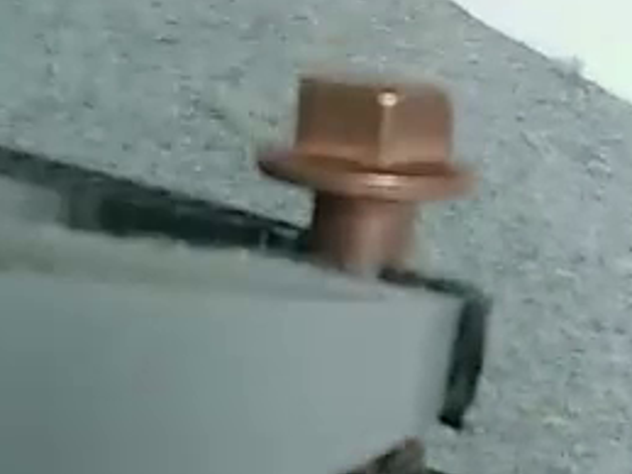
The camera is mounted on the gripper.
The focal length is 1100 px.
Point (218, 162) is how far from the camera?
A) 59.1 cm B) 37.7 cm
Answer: B
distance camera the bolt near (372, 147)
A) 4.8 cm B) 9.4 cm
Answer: B
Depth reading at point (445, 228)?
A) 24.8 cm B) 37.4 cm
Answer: B
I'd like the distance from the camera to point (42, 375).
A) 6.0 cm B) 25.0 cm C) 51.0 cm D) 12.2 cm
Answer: A
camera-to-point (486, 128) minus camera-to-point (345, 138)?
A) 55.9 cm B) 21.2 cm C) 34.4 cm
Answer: C
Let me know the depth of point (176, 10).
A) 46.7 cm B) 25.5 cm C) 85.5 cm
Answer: A
